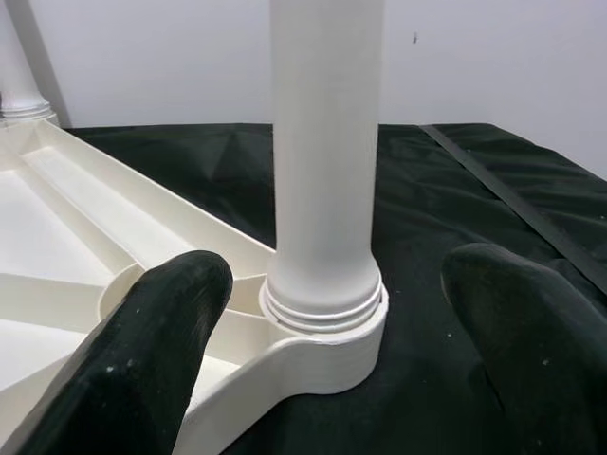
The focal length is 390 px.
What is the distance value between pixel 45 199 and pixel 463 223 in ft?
1.111

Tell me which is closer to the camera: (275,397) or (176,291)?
(176,291)

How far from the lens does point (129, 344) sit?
0.060 meters

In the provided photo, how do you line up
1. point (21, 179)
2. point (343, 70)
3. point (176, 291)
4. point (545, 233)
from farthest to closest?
point (21, 179)
point (545, 233)
point (343, 70)
point (176, 291)

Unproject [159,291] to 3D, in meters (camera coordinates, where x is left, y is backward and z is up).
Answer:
(0.026, -0.071, -0.013)

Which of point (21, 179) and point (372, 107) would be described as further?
point (21, 179)

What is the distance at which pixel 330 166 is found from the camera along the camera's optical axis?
119 millimetres

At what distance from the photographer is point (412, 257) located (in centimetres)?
24.5

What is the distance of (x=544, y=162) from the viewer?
0.384 metres

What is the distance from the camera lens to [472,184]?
34.6 cm

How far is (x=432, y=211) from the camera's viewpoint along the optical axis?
0.300 meters

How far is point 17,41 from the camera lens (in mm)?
443

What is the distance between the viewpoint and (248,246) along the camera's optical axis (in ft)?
0.658

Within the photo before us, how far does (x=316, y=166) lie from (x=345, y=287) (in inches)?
1.87

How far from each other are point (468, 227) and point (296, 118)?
211 millimetres

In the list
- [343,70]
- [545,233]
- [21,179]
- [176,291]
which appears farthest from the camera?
[21,179]

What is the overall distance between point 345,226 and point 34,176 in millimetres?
357

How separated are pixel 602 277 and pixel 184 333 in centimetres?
25.6

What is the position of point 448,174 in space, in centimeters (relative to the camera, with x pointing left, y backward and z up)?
(-13.9, -36.6, 4.4)

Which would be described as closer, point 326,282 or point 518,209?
point 326,282

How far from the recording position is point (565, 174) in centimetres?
35.5

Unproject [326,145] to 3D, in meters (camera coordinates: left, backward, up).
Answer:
(-0.007, -0.116, 0.023)

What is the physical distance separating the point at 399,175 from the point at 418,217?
0.265 feet
